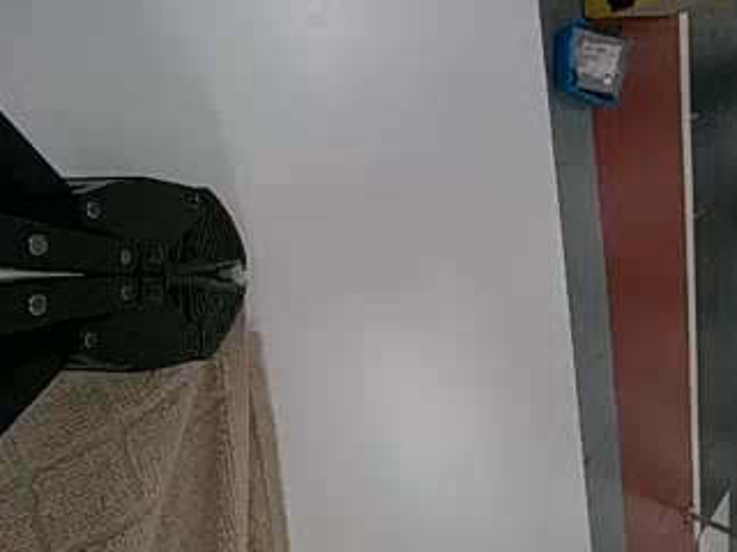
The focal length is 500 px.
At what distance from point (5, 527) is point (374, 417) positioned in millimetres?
160

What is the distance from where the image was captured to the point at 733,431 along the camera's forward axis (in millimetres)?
3209

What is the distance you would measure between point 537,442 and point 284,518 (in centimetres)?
21.3

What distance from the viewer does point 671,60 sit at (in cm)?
220.9

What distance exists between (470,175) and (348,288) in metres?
0.11

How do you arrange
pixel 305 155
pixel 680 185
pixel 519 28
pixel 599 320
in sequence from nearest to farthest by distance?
pixel 305 155 < pixel 519 28 < pixel 599 320 < pixel 680 185

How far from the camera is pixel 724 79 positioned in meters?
2.59

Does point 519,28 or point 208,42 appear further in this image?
point 519,28

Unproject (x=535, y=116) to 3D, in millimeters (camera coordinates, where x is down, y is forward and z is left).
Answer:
(-111, 335, -115)

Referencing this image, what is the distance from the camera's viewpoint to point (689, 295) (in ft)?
8.39

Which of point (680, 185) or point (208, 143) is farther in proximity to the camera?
point (680, 185)

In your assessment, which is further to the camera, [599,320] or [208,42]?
[599,320]

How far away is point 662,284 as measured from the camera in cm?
234.8

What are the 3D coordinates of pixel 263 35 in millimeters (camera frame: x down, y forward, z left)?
(-105, 220, 45)

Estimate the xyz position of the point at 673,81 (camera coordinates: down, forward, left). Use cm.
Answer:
(-92.8, 223.9, -145.1)

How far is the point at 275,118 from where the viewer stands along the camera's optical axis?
8.93 inches

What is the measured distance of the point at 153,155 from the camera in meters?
0.20

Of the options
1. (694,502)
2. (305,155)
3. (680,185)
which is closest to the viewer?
(305,155)

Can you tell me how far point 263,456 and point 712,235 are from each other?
3180 millimetres

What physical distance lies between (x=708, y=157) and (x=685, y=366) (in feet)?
3.80

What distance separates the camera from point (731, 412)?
3159 millimetres

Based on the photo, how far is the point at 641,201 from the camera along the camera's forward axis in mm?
2140

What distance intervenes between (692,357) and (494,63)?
9.834 ft
